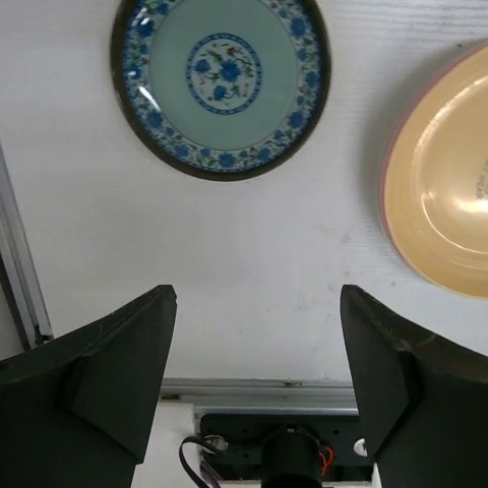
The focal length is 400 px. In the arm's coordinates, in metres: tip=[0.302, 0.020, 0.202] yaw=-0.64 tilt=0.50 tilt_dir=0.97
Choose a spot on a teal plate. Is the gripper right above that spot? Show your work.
Teal plate: pixel (223, 80)
Going straight down, the gripper lands at: (268, 182)
Error right in the picture ≈ -0.031 m
Error up in the picture ≈ 0.077 m
Picture right, in the arm's axes = (cos(yaw), sin(yaw)) = (cos(-0.64), sin(-0.64)) = (0.802, -0.597)
Picture up, in the arm's axes = (-sin(yaw), cos(yaw)) = (0.597, 0.802)
Move = error right × picture right + error up × picture up = -0.031 × (0.802, -0.597) + 0.077 × (0.597, 0.802) = (0.021, 0.080) m
Goal = tip + move = (0.302, 0.020) + (0.021, 0.080) = (0.323, 0.100) m
Length of the move = √(0.021² + 0.080²) = 0.083 m
Lined up (within 0.02 m)? 0.083 ≥ 0.02, so no
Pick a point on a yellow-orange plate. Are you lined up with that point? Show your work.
Yellow-orange plate: pixel (487, 188)
Going straight down, the gripper lands at: (268, 182)
Error right in the picture ≈ 0.175 m
Error up in the picture ≈ -0.002 m
Picture right, in the arm's axes = (cos(yaw), sin(yaw)) = (cos(-0.64), sin(-0.64)) = (0.802, -0.597)
Picture up, in the arm's axes = (-sin(yaw), cos(yaw)) = (0.597, 0.802)
Move = error right × picture right + error up × picture up = 0.175 × (0.802, -0.597) + (-0.002) × (0.597, 0.802) = (0.139, -0.106) m
Goal = tip + move = (0.302, 0.020) + (0.139, -0.106) = (0.441, -0.086) m
Length of the move = √(0.139² + (-0.106)²) = 0.175 m
Lined up (within 0.02 m)? 0.175 ≥ 0.02, so no
